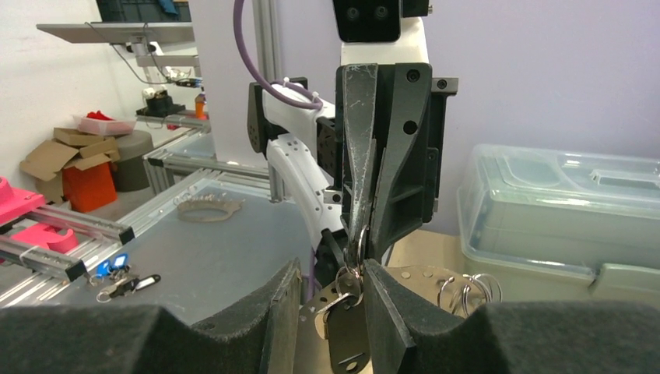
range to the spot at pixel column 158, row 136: 251cm
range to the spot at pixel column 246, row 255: 64cm
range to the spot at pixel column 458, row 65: 58cm
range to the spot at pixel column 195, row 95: 148cm
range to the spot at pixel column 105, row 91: 239cm
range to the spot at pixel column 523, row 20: 52cm
